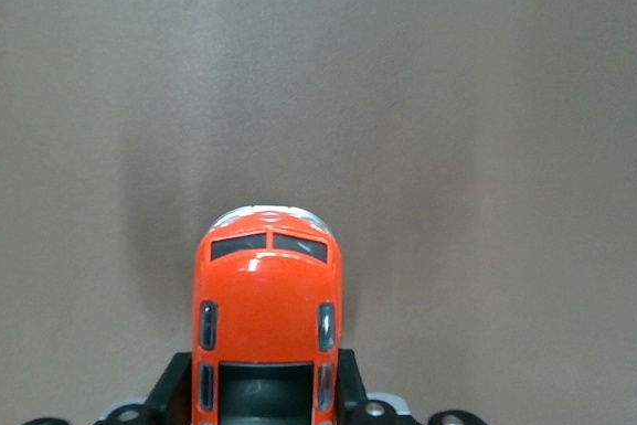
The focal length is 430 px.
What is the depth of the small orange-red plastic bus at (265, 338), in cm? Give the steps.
Real span ≈ 4.3 cm
Endpoints: (193, 338), (339, 338)
Apparent span = 339 - 193 = 146 px
Depth = focal length * real span / apparent span = 430 * 4.3 / 146 = 12.7 cm
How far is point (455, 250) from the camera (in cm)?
17.1
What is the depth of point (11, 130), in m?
0.159
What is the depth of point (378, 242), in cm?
16.9
